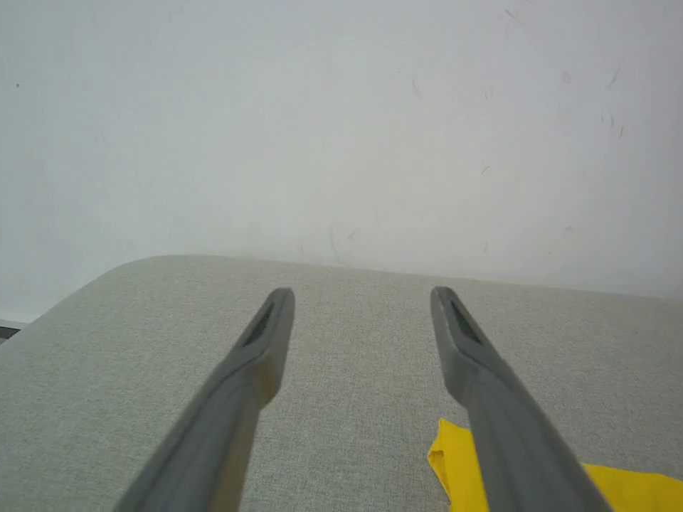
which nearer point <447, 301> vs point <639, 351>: point <447, 301>
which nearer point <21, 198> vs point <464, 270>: point <464, 270>
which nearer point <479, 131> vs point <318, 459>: point <318, 459>
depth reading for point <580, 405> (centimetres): 25
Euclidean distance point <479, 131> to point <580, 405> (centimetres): 38
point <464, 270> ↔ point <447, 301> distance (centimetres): 55
